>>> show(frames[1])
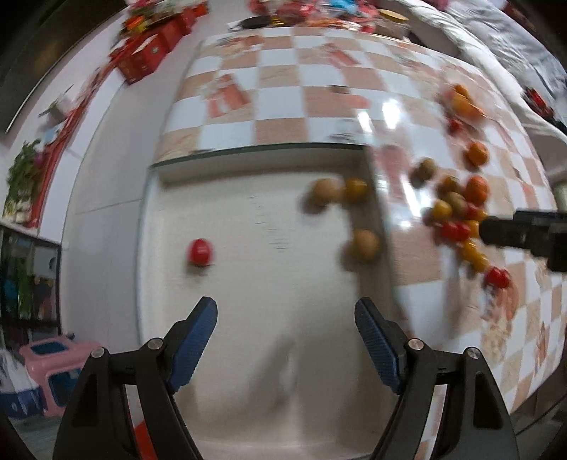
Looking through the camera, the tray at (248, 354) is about 7in away.
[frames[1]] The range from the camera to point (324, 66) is 10in.
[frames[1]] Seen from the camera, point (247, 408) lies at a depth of 6in.
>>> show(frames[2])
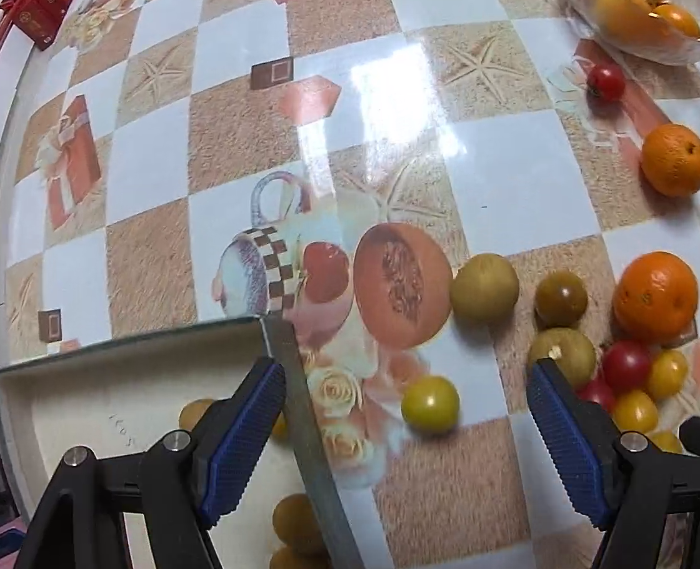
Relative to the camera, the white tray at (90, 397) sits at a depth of 7in.
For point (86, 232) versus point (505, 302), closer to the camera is point (505, 302).
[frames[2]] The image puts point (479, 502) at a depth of 6in.
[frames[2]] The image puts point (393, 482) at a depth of 6in.
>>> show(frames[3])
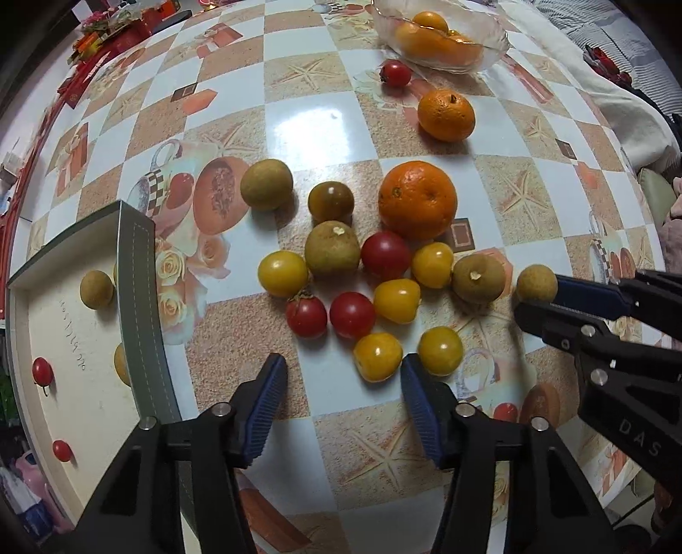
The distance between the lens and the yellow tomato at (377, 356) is 4in.
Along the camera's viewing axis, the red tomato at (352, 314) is 4in out.
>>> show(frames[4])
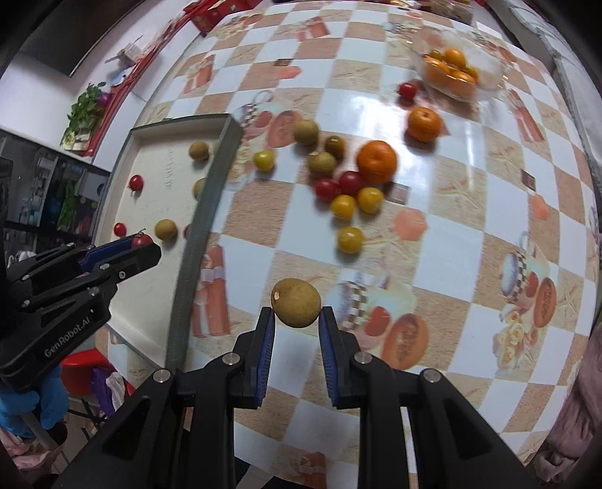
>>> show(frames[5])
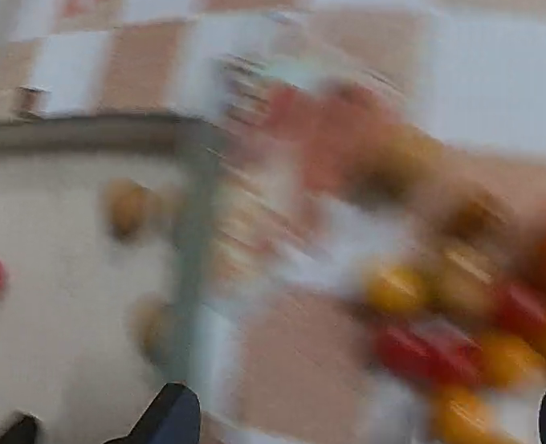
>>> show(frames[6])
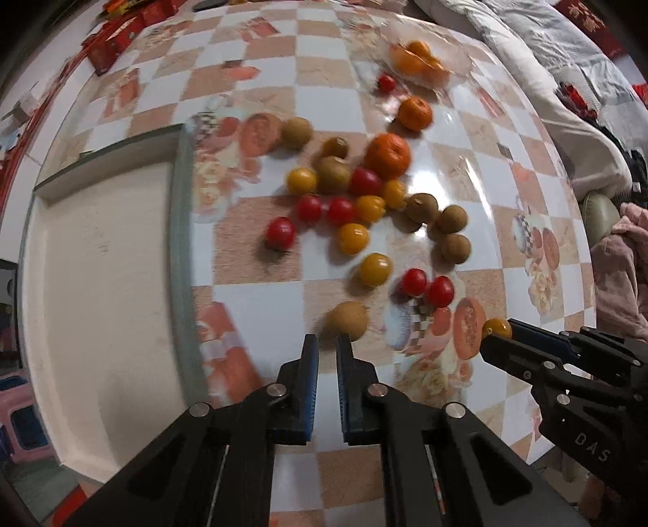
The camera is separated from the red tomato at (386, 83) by 8in.
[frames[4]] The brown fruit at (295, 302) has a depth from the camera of 4in.
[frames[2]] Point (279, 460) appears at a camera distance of 6in.
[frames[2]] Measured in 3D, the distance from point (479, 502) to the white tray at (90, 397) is 8in.
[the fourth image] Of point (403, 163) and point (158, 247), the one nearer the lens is point (158, 247).
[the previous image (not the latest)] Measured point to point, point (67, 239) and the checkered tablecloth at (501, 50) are 9in apart.
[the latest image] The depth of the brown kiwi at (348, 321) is 6in.
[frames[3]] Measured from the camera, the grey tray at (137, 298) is 4in away.
